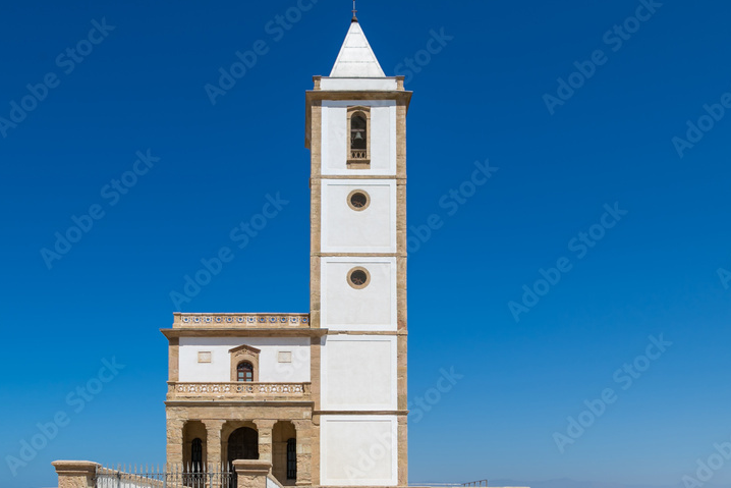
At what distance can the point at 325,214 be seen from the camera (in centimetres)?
3785

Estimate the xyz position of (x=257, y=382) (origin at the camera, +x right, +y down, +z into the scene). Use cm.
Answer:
(-401, 512, 3495)

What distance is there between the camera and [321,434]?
116 ft

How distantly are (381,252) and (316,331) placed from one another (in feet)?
13.7

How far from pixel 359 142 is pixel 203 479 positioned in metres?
14.8

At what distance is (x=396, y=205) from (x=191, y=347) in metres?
9.77

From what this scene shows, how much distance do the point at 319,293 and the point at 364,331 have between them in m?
2.30

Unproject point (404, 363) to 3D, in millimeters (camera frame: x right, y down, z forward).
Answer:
(1478, 4519, 36142)

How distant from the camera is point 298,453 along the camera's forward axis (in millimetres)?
34167

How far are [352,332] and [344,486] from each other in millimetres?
7758

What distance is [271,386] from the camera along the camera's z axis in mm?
34696

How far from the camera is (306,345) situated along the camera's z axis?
36165mm

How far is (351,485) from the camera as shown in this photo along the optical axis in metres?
33.7

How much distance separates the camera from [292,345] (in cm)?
3620

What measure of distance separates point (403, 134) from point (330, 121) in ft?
9.92

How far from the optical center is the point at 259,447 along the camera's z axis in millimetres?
33700

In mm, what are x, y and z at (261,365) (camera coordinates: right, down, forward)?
(-3971, 4608, 35989)

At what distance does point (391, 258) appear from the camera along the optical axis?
3739 centimetres
